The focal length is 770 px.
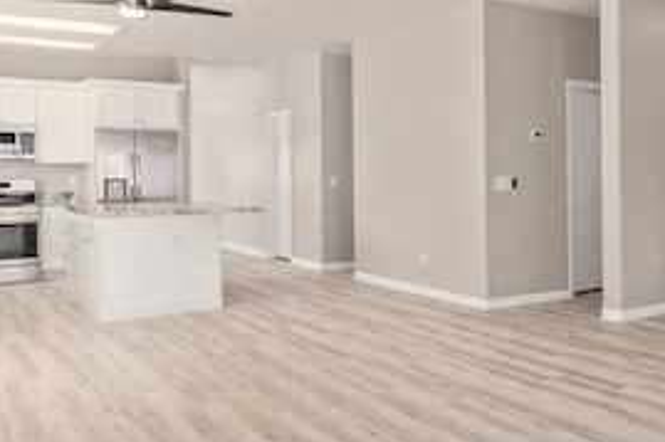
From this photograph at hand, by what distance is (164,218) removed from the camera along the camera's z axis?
7.08m

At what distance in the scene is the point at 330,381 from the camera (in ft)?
15.2

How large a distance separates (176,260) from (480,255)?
2.61 metres

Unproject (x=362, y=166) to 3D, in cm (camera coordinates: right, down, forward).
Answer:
(35, -59, 840)

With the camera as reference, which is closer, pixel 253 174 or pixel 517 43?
pixel 517 43

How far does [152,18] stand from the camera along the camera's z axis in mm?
7727

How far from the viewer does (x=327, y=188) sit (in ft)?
31.5

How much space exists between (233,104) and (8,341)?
684 cm

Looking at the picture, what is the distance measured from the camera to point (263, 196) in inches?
465

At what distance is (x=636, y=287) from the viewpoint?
19.1 feet

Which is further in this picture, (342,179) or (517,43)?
(342,179)

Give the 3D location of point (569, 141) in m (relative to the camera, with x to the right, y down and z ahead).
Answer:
(2.22, -0.74, 6.92)

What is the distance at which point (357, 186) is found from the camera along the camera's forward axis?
27.9 ft

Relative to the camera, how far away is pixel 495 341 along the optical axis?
537 cm

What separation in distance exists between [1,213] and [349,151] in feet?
12.4

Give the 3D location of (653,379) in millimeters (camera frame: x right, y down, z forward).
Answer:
(1834, 918, 4204)

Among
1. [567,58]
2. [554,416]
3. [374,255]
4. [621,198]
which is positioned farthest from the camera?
[374,255]

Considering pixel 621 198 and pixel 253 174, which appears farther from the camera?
pixel 253 174

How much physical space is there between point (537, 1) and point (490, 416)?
404 centimetres

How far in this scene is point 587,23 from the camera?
7.00 m

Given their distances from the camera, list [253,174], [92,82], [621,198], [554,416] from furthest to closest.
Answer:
[253,174]
[92,82]
[621,198]
[554,416]

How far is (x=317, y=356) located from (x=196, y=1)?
347 centimetres

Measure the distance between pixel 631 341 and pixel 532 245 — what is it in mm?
1801
